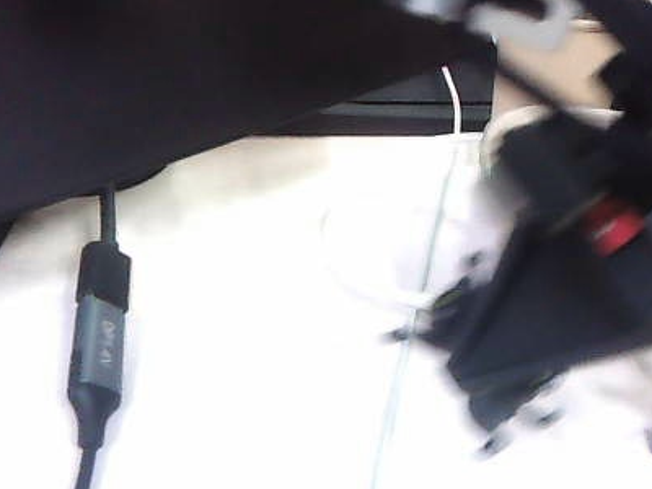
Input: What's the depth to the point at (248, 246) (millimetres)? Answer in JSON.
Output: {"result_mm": 338}
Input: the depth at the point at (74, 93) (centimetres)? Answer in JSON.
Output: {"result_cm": 26.7}
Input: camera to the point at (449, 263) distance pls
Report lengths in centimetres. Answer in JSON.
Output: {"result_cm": 33.5}
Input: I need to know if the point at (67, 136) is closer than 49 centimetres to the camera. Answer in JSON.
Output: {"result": true}
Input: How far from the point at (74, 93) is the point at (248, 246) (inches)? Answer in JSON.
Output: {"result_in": 4.1}
